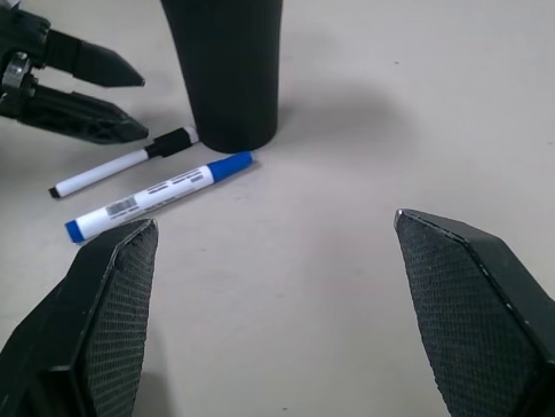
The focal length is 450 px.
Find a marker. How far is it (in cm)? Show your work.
Position in the image: (84, 228)
Edge pixels: (68, 234), (249, 154)
Size in the image = √((249 − 68)² + (234 − 154)²) = 198 px
Actual size ≈ 12.4 cm
Depth = focal length × actual size ÷ size in the image = 450 × 12.4 ÷ 198 = 28.2 cm
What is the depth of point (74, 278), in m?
0.071
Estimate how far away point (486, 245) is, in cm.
7.4
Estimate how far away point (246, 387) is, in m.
0.193
